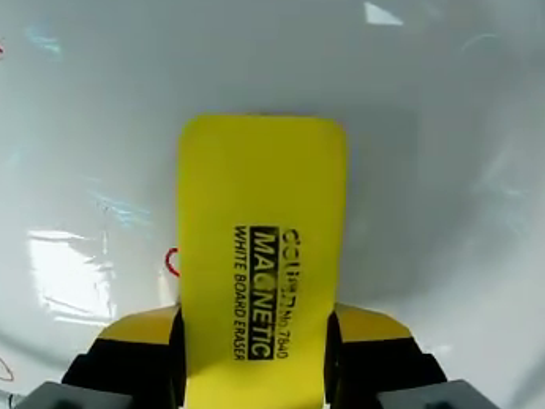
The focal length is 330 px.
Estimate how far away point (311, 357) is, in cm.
8.5
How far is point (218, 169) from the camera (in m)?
0.087
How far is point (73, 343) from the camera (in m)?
0.114
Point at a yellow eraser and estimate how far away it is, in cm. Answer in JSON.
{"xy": [261, 179], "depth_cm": 8.6}
